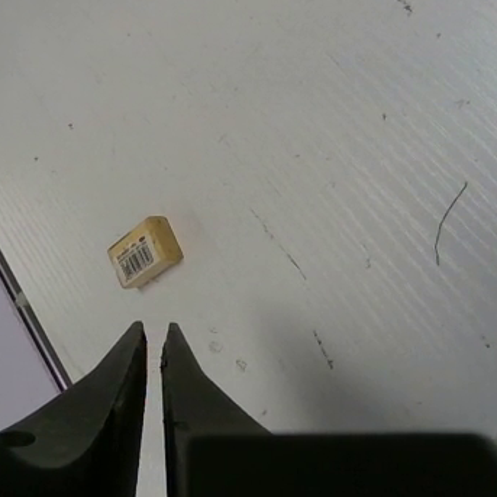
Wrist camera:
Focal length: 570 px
**Check whether the tiny beige cube measures more than 7 cm from side to side.**
No

